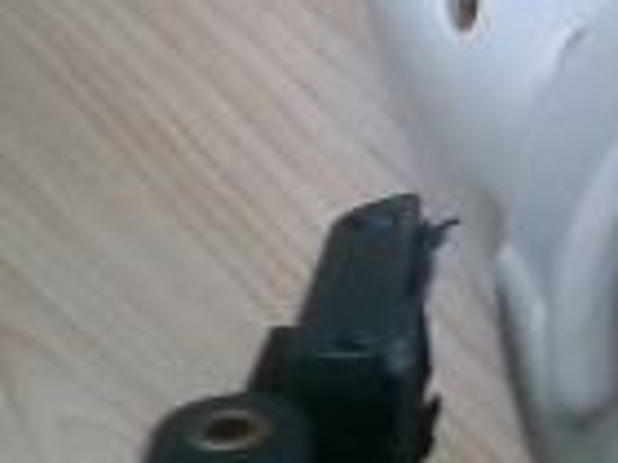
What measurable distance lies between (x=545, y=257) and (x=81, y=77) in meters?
0.19

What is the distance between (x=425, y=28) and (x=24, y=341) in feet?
0.46

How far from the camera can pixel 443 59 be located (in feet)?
0.35

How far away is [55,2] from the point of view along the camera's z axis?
0.875 feet

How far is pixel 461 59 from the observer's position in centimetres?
10.3

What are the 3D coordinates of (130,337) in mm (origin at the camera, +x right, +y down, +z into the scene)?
(-36, 22, 211)

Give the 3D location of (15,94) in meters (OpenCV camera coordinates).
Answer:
(-0.072, -0.035, 0.257)

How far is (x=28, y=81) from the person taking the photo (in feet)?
0.84

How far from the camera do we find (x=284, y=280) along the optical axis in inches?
7.92

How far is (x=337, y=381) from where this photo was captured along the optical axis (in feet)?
0.24

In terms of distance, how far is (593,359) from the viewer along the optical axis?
7.5 centimetres

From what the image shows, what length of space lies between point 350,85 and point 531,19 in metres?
0.12

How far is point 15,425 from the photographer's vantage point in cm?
21.4

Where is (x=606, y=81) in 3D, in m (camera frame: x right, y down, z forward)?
(0.024, -0.012, 0.076)

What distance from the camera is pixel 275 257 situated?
0.20 metres
